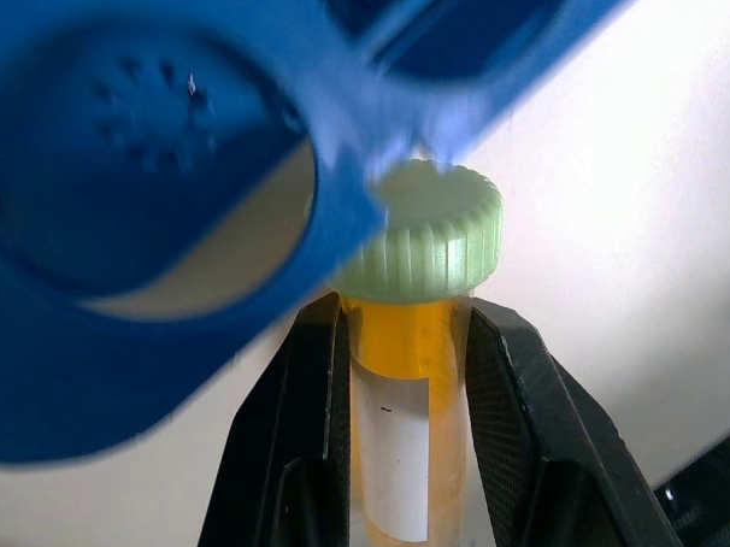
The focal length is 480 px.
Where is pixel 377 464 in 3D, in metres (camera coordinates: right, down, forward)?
(0.003, 0.043, 0.106)

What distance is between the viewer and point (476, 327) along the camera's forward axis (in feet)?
0.29

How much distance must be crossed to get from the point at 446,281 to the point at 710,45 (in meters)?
0.10

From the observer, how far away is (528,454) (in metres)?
0.06

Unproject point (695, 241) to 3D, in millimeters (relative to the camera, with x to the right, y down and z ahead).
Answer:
(103, -10, 146)

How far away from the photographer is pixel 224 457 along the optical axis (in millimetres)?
61

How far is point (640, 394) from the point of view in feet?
0.58

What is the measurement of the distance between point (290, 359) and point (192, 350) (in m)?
0.01

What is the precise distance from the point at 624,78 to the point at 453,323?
2.93 inches

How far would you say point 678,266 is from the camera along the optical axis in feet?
0.49

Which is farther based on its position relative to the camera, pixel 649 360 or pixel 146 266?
pixel 649 360

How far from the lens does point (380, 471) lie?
0.350 ft

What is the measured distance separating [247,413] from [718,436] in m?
0.24

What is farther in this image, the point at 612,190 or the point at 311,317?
the point at 612,190

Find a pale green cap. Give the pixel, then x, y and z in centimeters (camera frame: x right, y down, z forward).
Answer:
(428, 239), at (0.9, -0.5, 7.1)

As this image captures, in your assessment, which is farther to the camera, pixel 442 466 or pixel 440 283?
pixel 442 466

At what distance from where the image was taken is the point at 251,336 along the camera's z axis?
6.8 cm

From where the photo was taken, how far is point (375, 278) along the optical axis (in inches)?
2.92
